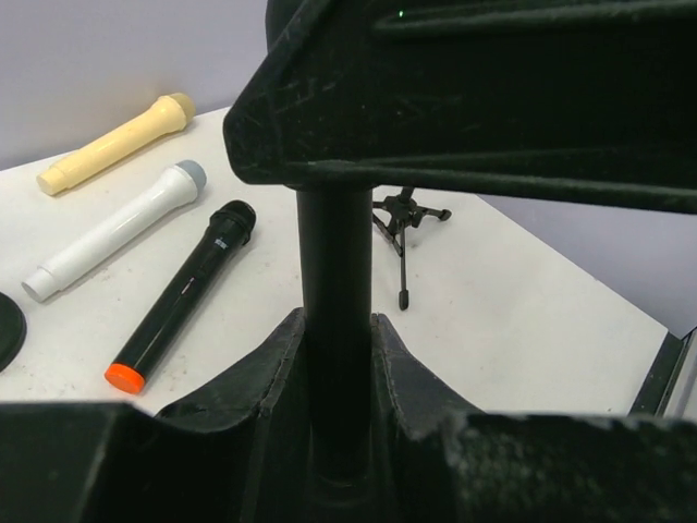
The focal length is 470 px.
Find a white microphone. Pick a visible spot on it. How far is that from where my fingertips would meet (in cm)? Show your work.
Where the fingertips would meet: pixel (342, 321), depth ≈ 14.9 cm
White microphone: pixel (176, 190), depth ≈ 54.9 cm
Ahead = object depth − fingertip depth = 54.9 − 14.9 = 40.0 cm
Right of the fingertips ≈ -20.7 cm
Down from the fingertips ≈ -10.7 cm
Total distance = √(ahead² + right² + down²) = √(40.0² + (-20.7)² + (-10.7)²) = 46.3 cm
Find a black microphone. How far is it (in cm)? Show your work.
Position in the image: (228, 231)
Opposite edges: (116, 387), (247, 204)
Size in pixels = √((247 − 116)² + (387 − 204)²) = 225 px
Actual size ≈ 23.7 cm
Distance from the camera = focal length × actual size ÷ size in pixels = 470 × 23.7 ÷ 225 = 49.5 cm
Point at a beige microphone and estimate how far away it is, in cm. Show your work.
Position in the image: (167, 117)
Opposite edges: (38, 183), (192, 102)
Size in pixels = √((192 − 38)² + (183 − 102)²) = 174 px
Actual size ≈ 23.2 cm
Distance from the camera = focal length × actual size ÷ size in pixels = 470 × 23.2 ÷ 174 = 62.7 cm
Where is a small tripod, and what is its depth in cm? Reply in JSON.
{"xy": [407, 213], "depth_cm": 57.7}
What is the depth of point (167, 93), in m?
0.666
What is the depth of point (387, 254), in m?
0.608
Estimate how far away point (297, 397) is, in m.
0.081
